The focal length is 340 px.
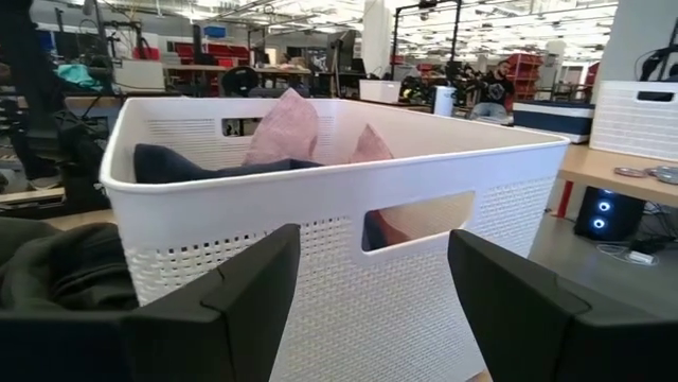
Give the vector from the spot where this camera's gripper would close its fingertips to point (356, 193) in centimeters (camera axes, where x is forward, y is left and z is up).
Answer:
(4.9, 0.2, 1.7)

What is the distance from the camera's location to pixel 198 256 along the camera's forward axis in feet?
0.44

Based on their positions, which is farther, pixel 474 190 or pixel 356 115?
pixel 356 115

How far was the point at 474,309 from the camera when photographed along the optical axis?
89 millimetres

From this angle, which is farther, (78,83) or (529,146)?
(78,83)

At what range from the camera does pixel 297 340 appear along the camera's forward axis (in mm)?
174

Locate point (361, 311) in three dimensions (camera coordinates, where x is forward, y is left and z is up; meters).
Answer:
(0.189, -0.013, -0.066)

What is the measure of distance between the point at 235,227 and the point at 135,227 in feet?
0.12

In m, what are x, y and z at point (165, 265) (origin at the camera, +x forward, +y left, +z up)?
(0.129, 0.065, -0.028)

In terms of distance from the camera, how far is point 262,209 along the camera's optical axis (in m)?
0.14

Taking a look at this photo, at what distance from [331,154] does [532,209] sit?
343 mm

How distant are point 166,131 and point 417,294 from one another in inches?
14.34

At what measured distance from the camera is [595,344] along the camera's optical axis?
52mm

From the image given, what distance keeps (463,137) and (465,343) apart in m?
0.18

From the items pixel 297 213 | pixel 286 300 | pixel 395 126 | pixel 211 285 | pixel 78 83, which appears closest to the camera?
pixel 211 285

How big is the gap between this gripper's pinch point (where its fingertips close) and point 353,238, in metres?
0.06

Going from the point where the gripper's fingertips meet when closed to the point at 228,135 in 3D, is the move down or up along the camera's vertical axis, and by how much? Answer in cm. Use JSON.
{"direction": "up", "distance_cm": 9.5}

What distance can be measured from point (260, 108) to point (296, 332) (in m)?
0.37

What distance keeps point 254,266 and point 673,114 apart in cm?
123.6

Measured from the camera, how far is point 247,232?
0.14 meters

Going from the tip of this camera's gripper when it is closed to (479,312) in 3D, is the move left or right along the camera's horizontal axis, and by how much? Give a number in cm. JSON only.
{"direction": "right", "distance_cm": 2.6}

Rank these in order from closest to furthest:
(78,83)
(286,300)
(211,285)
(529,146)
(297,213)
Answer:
(211,285) → (286,300) → (297,213) → (529,146) → (78,83)

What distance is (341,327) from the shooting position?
7.33 inches

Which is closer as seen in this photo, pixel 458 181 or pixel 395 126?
pixel 458 181

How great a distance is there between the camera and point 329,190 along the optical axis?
15.0cm

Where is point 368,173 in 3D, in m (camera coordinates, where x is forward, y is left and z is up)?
(0.156, -0.014, 0.008)

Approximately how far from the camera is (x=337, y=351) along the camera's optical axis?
0.628ft
